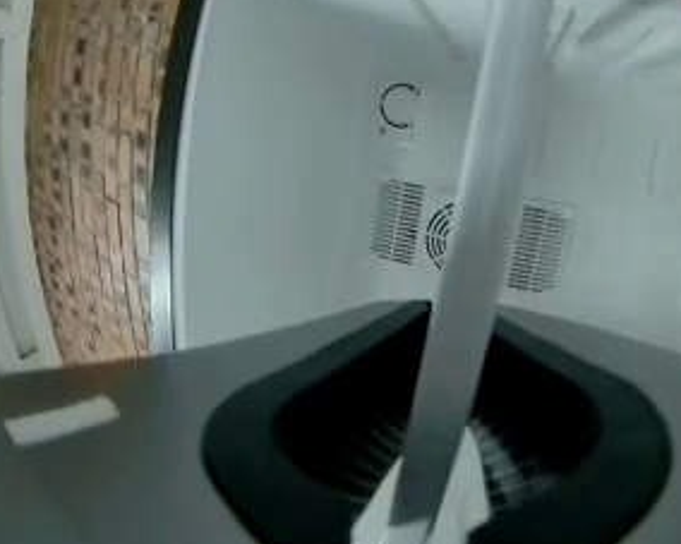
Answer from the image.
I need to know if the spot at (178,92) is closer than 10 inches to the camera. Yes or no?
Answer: Yes
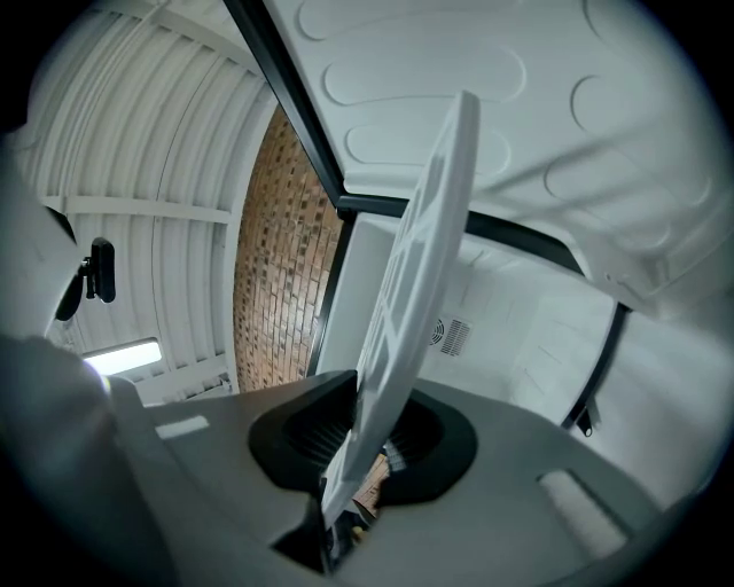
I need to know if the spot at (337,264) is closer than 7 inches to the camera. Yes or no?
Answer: No
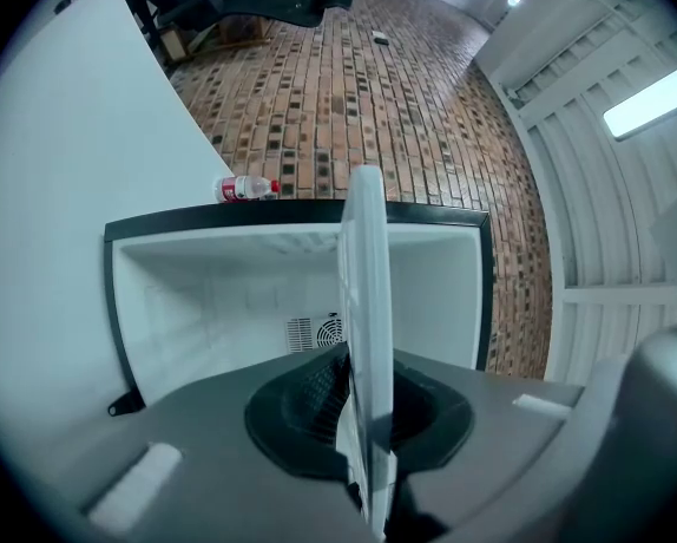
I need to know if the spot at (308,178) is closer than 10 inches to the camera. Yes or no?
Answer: No
